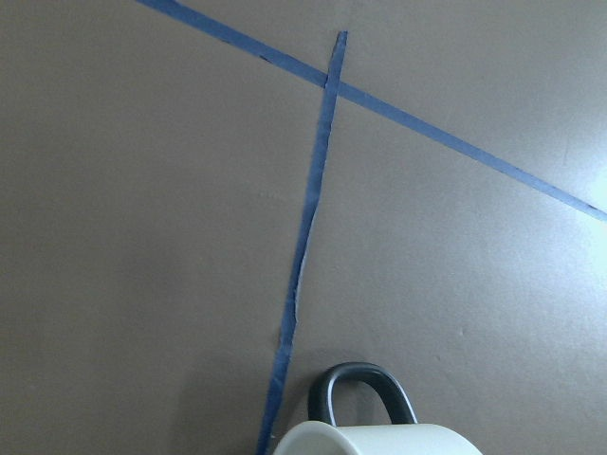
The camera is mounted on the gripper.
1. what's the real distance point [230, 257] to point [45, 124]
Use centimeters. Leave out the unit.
10.7
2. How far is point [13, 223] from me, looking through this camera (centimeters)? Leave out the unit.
19.0
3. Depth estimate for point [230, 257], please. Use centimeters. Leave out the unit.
23.7
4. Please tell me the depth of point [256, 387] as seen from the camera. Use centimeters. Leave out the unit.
23.7
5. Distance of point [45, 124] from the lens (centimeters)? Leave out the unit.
19.9
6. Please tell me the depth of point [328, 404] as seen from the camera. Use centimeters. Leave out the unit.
23.5
